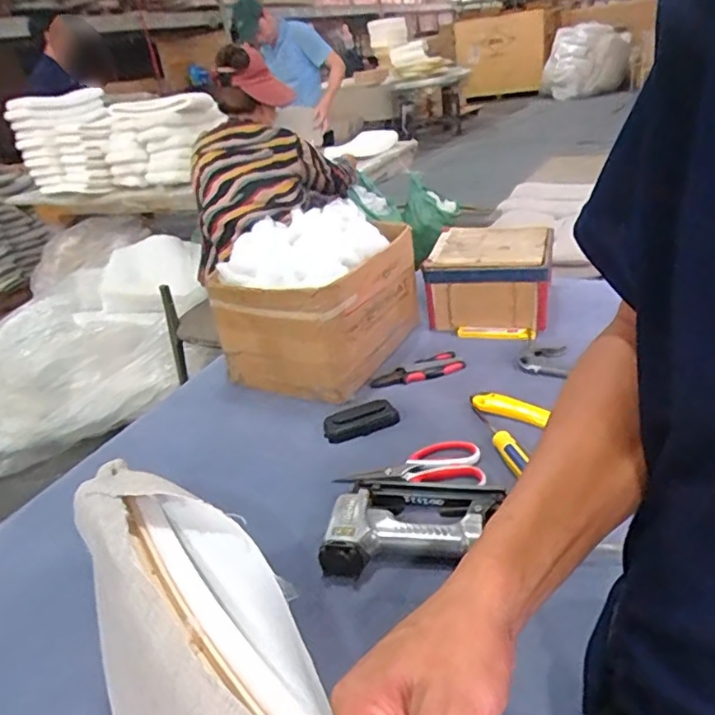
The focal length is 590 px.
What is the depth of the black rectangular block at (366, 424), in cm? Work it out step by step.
Edges: (323, 434), (398, 411)
Real size ≈ 11.4 cm
Size in pixels = √((398 − 323)² + (434 − 411)²) = 78 px
Distance = focal length × real size / size in pixels = 590 × 11.4 / 78 = 86.2 cm
